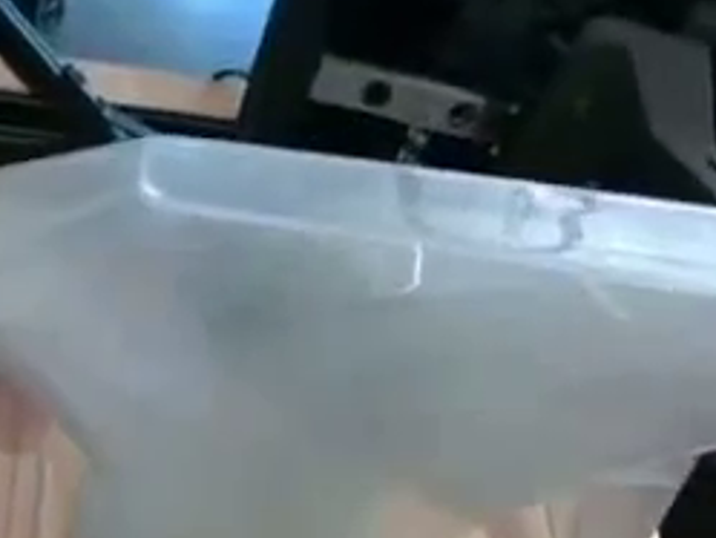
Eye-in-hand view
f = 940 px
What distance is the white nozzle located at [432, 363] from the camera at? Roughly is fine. About 7 centimetres
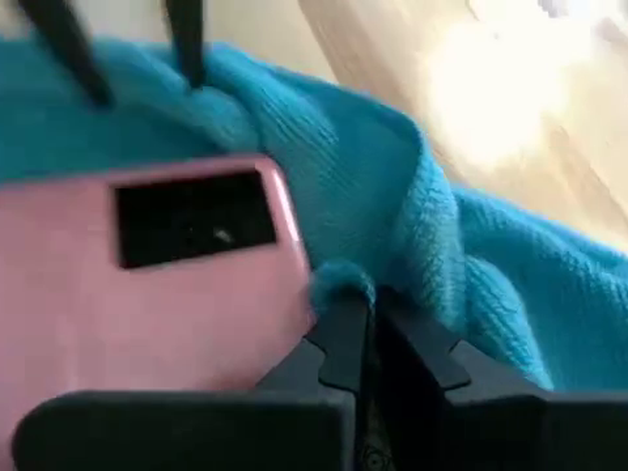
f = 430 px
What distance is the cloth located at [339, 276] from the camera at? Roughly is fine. About 11 centimetres
